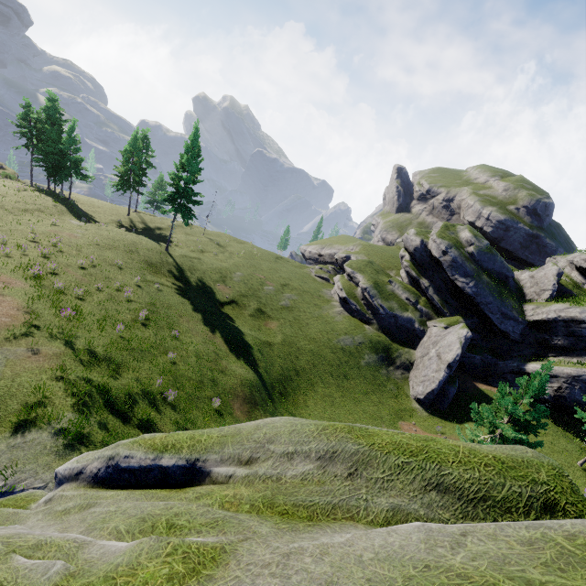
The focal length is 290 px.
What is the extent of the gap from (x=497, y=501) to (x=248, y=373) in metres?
22.5

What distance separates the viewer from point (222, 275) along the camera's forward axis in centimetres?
3834

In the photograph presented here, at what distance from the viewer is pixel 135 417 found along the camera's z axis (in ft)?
43.3

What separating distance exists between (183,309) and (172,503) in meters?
26.2

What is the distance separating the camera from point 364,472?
114 inches

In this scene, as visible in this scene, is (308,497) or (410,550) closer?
(410,550)

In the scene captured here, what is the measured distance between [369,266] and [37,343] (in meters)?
38.3

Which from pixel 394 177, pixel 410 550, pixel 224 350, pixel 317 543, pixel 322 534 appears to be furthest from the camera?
pixel 394 177

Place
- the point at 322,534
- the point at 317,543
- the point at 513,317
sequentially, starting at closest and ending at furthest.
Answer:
the point at 317,543 < the point at 322,534 < the point at 513,317

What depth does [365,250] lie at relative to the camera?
173 feet

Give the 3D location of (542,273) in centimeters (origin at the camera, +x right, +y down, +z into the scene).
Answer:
(2954, -233, 3469)

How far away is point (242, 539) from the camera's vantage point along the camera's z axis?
2.35 m

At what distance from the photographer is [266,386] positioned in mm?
24500

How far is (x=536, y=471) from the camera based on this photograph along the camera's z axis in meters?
2.64

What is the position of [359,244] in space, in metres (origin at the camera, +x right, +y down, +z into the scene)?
(12.37, -8.96, 54.59)

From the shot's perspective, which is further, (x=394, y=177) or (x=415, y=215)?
(x=394, y=177)

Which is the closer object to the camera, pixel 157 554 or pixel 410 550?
pixel 410 550

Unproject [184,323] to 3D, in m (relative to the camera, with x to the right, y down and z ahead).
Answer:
(-9.48, 2.68, 25.59)

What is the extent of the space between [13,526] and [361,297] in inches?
1531

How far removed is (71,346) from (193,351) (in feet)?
28.8

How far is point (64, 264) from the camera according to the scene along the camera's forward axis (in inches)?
936

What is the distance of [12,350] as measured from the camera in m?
12.6

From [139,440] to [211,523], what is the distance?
2200mm
